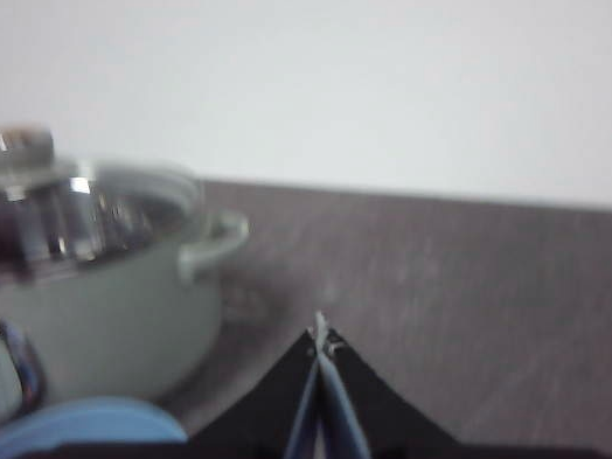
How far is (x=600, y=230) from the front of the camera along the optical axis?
2.100 ft

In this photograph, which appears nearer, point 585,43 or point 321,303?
point 321,303

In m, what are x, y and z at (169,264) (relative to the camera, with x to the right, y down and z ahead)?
(-0.087, 0.023, 0.341)

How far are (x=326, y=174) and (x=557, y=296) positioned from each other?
0.43m

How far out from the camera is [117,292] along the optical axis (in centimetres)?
31.4

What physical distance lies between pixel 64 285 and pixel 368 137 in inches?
22.62

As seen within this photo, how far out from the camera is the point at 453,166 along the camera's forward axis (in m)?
0.77

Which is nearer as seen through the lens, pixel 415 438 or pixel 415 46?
pixel 415 438

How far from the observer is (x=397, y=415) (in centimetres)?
8.7

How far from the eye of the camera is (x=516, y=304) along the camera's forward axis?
1.624ft

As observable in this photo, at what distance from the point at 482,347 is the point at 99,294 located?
0.30 meters

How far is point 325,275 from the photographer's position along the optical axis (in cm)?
56.8

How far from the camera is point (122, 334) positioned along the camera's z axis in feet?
1.05

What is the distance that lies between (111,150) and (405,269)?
2.059 ft

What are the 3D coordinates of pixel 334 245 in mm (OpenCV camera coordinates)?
(35, 20, 635)

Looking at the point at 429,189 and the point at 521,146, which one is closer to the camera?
the point at 521,146

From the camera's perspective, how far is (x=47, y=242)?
45.5cm

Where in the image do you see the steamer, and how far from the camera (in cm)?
[80,300], 30.1 cm
